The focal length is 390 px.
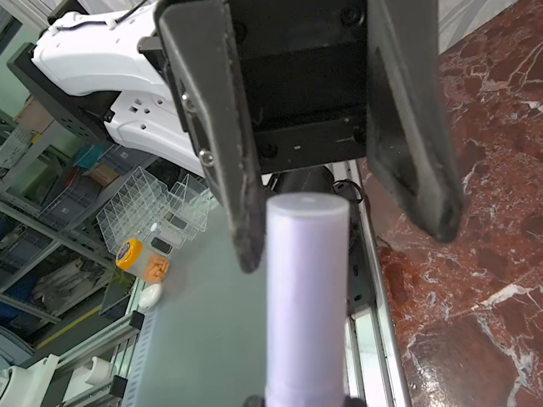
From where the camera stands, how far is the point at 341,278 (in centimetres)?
7.4

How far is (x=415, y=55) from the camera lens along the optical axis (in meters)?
0.102

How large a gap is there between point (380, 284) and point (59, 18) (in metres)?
0.421

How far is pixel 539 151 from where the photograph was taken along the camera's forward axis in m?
0.394

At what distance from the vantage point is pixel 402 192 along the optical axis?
0.114 m

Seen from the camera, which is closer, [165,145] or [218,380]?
[165,145]

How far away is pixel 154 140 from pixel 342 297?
0.367m

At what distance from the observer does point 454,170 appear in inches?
3.35

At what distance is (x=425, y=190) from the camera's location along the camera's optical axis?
0.303ft

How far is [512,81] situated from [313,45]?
1.479 ft

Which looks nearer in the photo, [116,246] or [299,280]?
[299,280]

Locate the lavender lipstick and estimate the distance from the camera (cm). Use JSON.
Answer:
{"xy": [302, 321], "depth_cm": 7.4}

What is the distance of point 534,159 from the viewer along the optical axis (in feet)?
1.289

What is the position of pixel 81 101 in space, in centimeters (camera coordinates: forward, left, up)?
(40.0, 18.7, 9.6)

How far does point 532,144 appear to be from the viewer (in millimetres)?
402

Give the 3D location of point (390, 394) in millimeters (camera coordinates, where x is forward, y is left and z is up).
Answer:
(378, -119, -175)

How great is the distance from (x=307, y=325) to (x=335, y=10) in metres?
0.101
